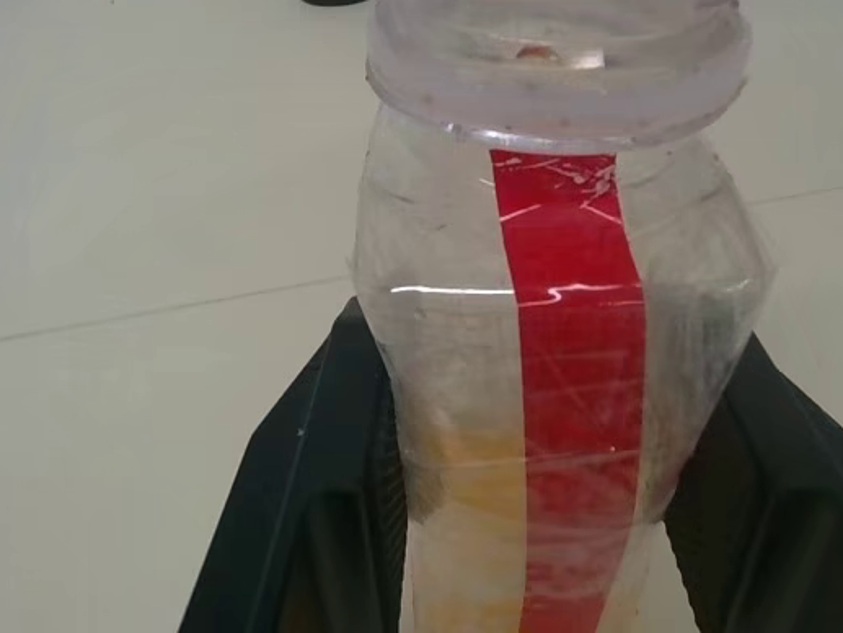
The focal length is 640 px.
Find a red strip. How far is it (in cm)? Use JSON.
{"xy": [573, 270], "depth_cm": 6.1}
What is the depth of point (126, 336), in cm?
21.6
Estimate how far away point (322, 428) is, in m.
0.06
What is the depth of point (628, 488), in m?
0.07
